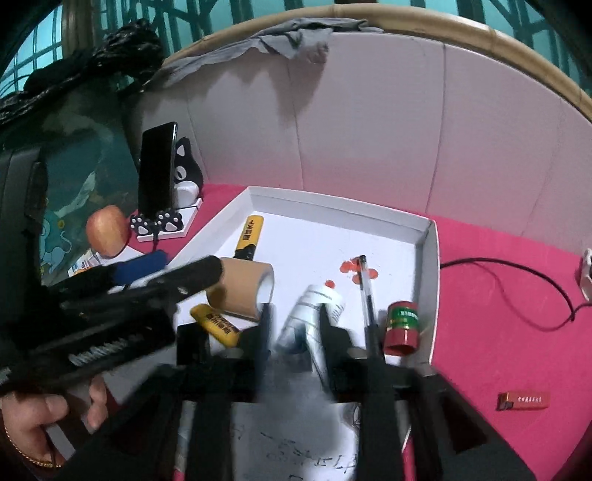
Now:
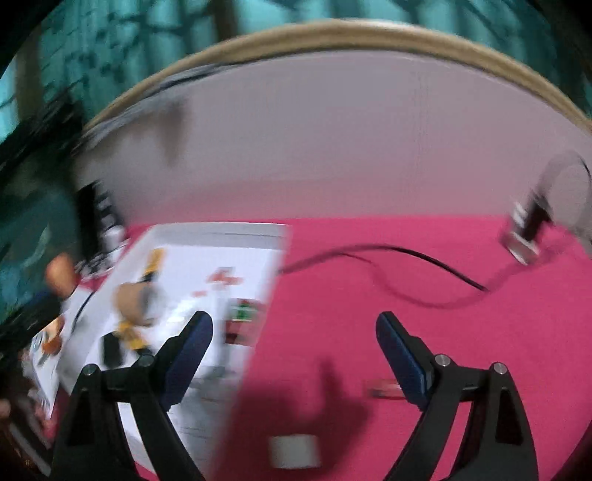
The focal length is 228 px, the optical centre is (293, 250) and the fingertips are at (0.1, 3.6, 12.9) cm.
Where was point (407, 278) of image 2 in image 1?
[522, 297]
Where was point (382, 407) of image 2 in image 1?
[513, 419]
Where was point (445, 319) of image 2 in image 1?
[547, 340]
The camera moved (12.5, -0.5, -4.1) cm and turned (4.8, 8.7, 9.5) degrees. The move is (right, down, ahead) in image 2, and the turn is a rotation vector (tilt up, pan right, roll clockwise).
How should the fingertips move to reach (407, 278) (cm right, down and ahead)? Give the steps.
Match in image 1: (522, 297)
Lens distortion: too large to triangulate
Depth: about 24.7 cm
Right of the camera: about 13.6 cm
Down from the camera: about 3.4 cm
From the fingertips = (right, down, depth) - fingertips = (13.6, 3.4, 24.7) - (0.1, 3.6, 12.9) = (13.5, -0.2, 11.8) cm
Between the fingers? no
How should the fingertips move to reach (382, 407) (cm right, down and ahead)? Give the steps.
Match in image 1: (513, 419)
Lens distortion: too large to triangulate
Depth: about 15.0 cm
Right of the camera: about 7.6 cm
Down from the camera: about 13.5 cm
From the fingertips = (right, down, depth) - fingertips = (7.6, 13.5, 15.0) - (0.1, 3.6, 12.9) = (7.5, 9.9, 2.1) cm
Between the fingers? no
